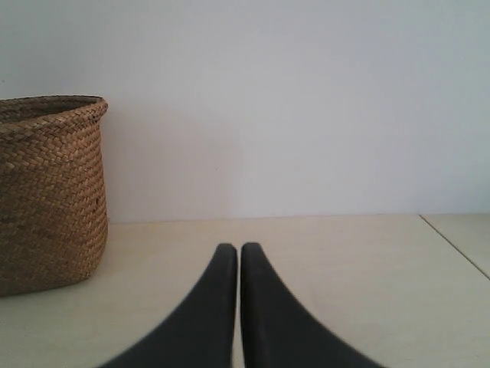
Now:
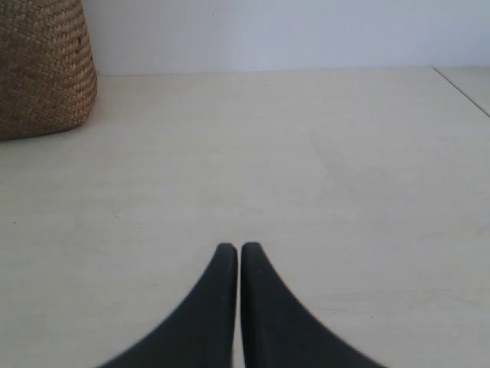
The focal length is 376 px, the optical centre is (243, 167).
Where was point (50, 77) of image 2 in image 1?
[67, 236]
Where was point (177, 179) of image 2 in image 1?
hidden
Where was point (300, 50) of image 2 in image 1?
[295, 199]
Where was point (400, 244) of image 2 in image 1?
out of view
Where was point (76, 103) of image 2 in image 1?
[86, 257]
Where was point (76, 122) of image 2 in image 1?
[84, 276]
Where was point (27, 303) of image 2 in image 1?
out of view
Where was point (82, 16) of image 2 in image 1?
[102, 179]
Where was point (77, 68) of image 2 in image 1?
[92, 226]
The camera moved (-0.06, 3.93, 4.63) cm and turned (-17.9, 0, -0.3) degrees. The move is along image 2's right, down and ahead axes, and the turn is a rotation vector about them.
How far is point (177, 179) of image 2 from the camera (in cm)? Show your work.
Same point in image 1: hidden, so can't triangulate
Depth ≈ 42.1 cm
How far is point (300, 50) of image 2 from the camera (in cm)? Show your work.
Same point in image 1: (295, 199)
Lens distortion: small
Without the rotation = (295, 199) rotated by (17.9, 0, 0.3) degrees = (296, 80)
Disparity in y = 80 - 50 = 30 px
Pixels from centre = 80 - 167 = -87 px
Depth = (focal length * move down - pixels from centre * move ahead) / disparity = (376 * 3.93 - (-87) * 4.63) / 30 = (1477.68 - (-402.81)) / 30 = 1880.49 / 30 = 62.7 cm
